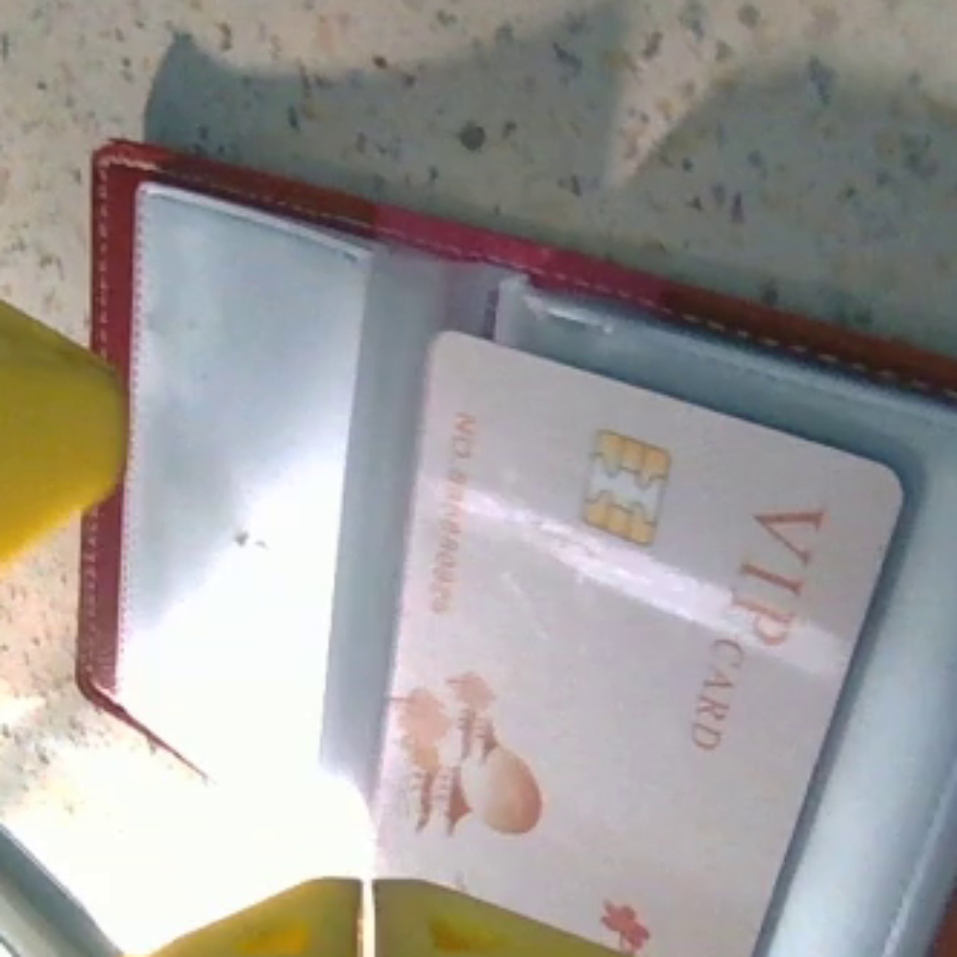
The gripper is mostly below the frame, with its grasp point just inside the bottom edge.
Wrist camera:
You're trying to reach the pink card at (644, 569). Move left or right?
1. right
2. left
1
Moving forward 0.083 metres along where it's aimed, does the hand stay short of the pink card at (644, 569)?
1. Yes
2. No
2
